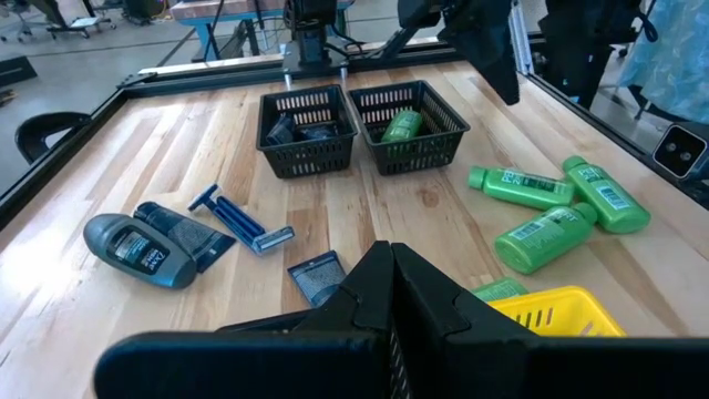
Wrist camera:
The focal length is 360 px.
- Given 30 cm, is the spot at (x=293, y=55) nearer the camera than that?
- No.
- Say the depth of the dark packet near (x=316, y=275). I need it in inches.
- 11.6 in.
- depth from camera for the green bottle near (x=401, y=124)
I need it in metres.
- 0.459 m.
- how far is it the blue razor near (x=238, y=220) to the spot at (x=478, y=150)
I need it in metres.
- 0.297 m.
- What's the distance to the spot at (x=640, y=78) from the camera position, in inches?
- 84.5 in.
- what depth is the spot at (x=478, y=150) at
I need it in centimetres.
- 44.9 cm.
